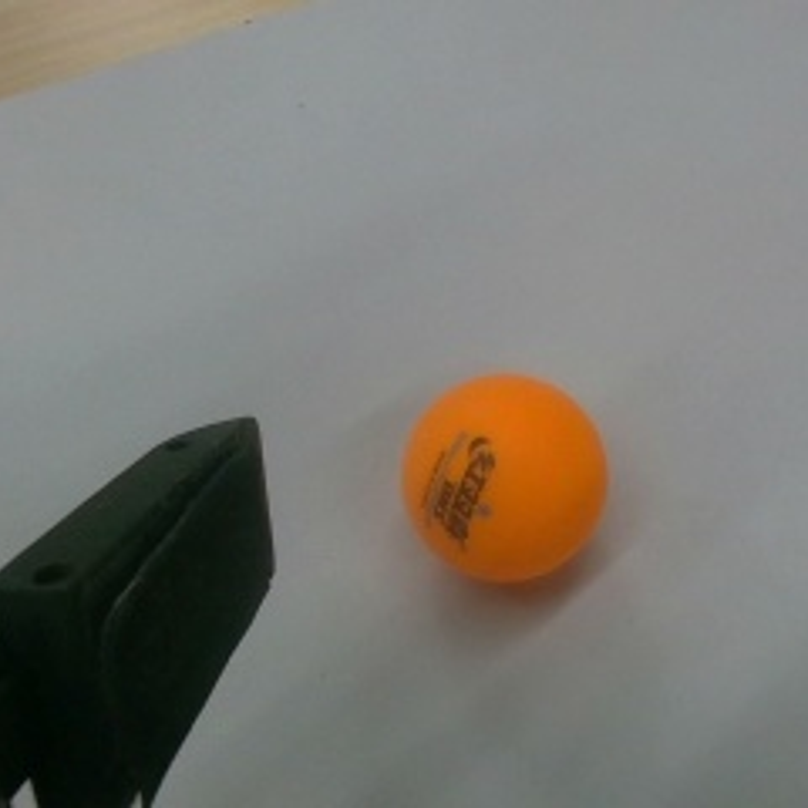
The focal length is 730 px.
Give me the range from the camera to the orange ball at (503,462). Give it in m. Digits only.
0.125
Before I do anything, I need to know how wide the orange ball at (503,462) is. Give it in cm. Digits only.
3.7
